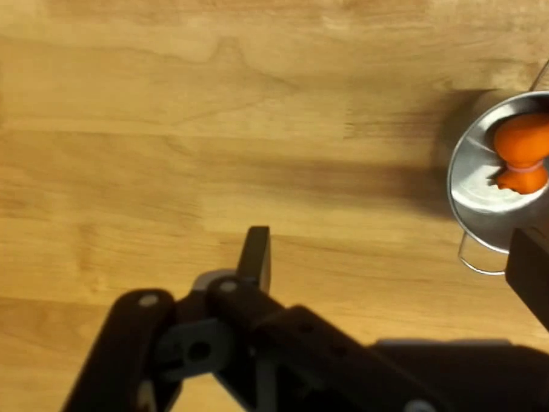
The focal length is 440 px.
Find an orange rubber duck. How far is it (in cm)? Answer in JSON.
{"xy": [537, 135], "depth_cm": 27.8}
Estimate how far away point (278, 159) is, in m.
0.336
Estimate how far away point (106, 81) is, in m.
0.334
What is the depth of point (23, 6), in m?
0.326
